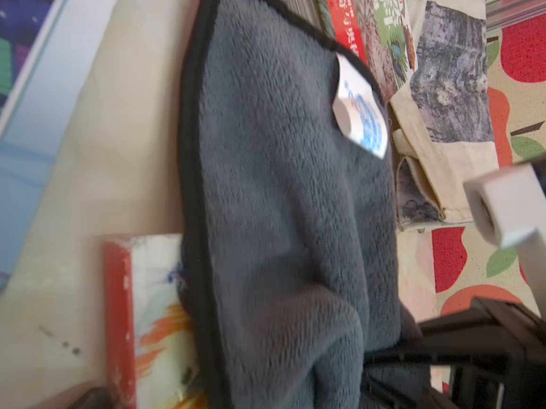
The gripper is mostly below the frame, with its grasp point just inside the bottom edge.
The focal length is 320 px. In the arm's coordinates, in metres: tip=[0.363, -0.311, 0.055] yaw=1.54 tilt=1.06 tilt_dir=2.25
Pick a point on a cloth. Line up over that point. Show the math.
Cloth: at (320, 192)
Spot straight below the gripper: (214, 386)
Error right in the picture ≈ 0.034 m
Error up in the picture ≈ 0.065 m
Picture right, in the arm's axes = (cos(yaw), sin(yaw)) = (cos(1.54), sin(1.54)) = (0.031, 1.000)
Picture up, in the arm's axes = (-sin(yaw), cos(yaw)) = (-1.000, 0.031)
Move = error right * picture right + error up * picture up = 0.034 * (0.031, 1.000) + 0.065 * (-1.000, 0.031) = (-0.064, 0.036) m
Goal = tip + move = (0.363, -0.311) + (-0.064, 0.036) = (0.299, -0.275) m
Distance to move = sqrt((-0.064)^2 + 0.036^2) = 0.073 m
Lined up before moving (within 0.02 m)? 0.073 >= 0.02, so no
